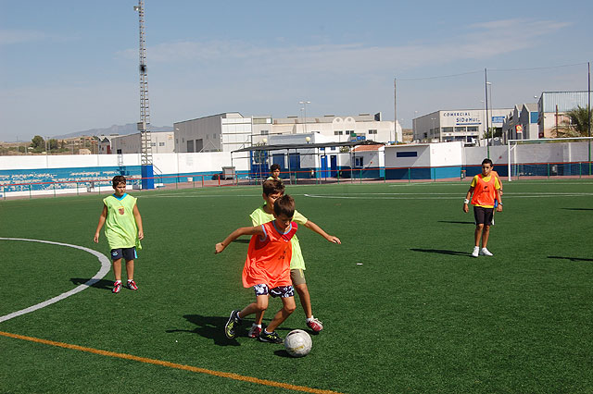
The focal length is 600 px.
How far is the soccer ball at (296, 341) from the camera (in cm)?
582.4
